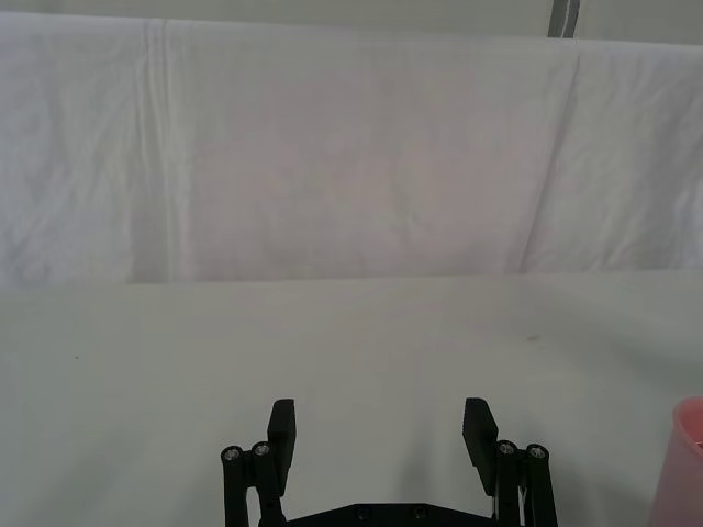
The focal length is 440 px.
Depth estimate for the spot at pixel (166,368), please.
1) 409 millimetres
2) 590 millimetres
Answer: 1
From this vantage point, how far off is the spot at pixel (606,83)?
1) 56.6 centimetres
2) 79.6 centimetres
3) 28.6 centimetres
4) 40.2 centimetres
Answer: 1
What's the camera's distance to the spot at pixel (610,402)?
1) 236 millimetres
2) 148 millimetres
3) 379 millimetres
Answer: 3
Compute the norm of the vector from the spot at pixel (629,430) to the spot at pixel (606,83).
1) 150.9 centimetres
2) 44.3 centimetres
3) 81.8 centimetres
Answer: 2
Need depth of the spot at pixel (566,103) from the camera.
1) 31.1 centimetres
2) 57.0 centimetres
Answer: 2
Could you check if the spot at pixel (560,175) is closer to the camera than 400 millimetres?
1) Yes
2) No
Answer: 2
